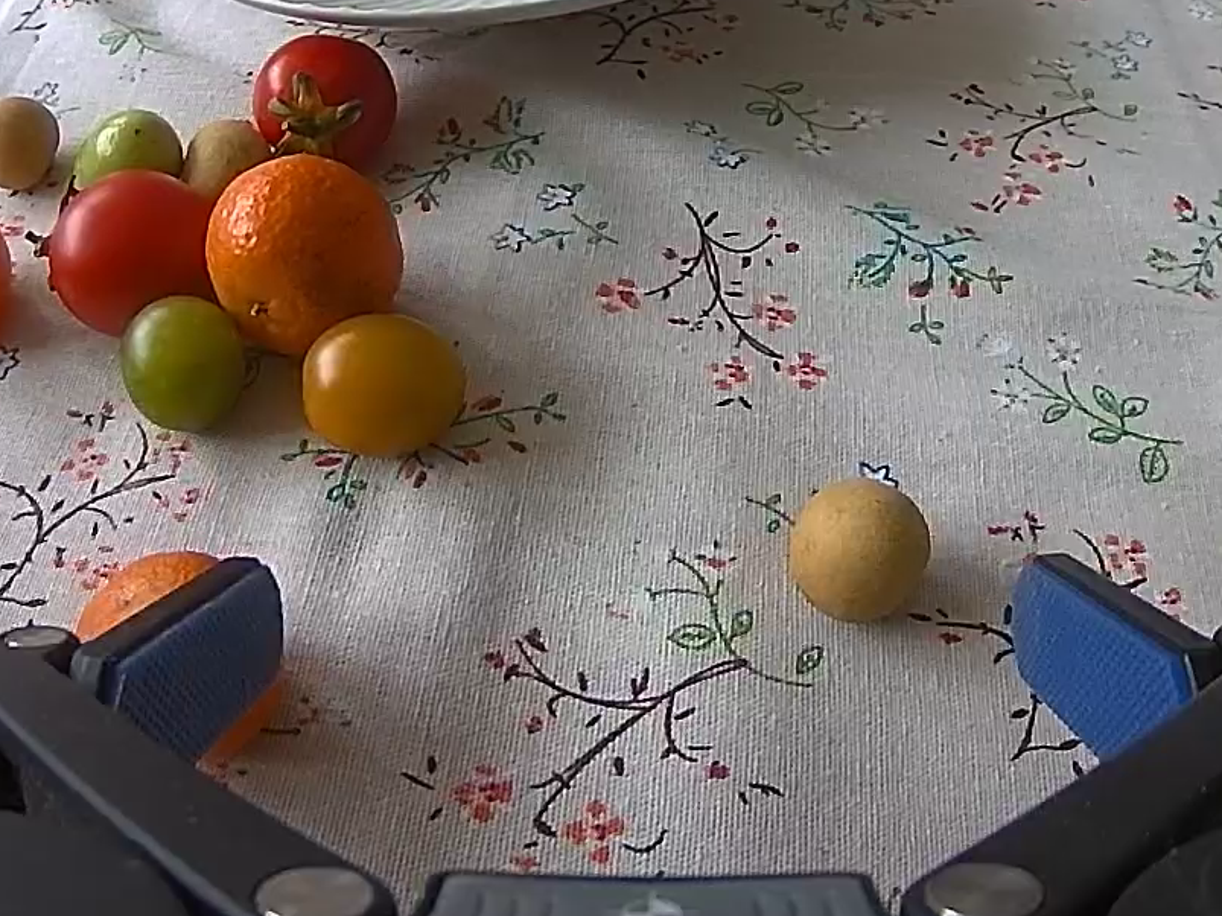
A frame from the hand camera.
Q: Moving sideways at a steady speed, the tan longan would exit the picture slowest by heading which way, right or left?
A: left
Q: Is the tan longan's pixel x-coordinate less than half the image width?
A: no
